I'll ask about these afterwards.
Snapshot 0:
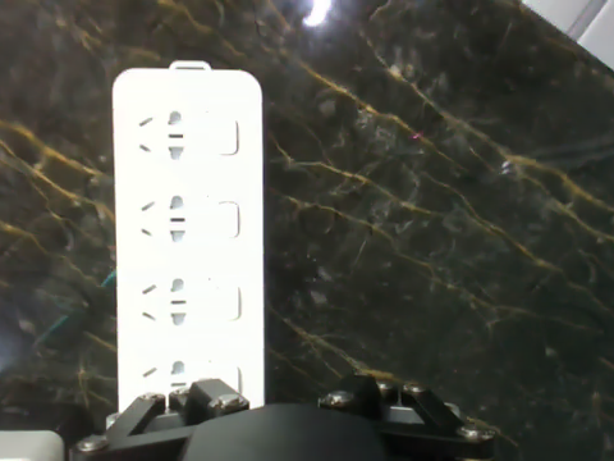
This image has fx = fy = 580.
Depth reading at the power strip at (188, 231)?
11.3 inches
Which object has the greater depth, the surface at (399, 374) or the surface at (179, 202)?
The surface at (399, 374)
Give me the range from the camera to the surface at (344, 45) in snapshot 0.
12.6 inches
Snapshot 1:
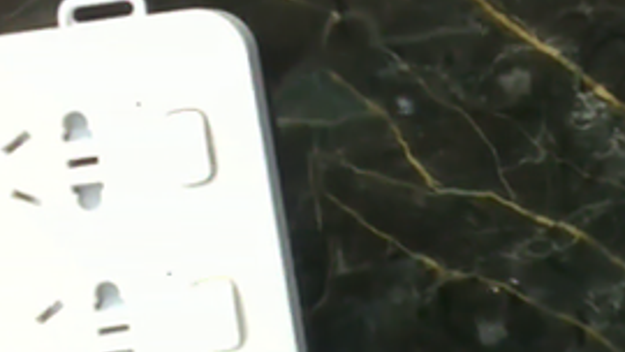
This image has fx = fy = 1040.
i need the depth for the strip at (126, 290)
10.2 inches
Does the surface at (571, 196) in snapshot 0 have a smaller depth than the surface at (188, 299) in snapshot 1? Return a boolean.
False
